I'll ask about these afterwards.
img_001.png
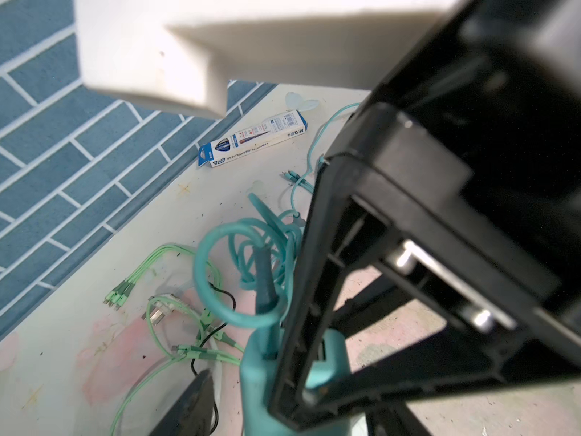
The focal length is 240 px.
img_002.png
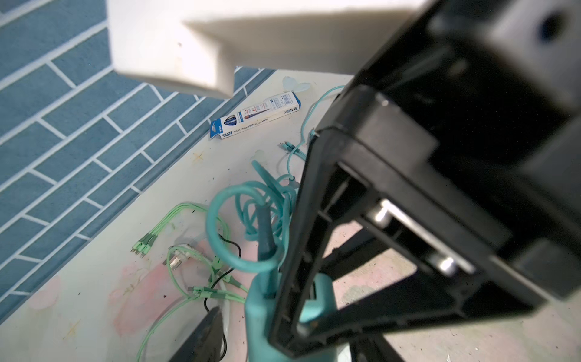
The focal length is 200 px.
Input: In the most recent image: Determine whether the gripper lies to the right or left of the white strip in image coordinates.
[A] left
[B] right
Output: B
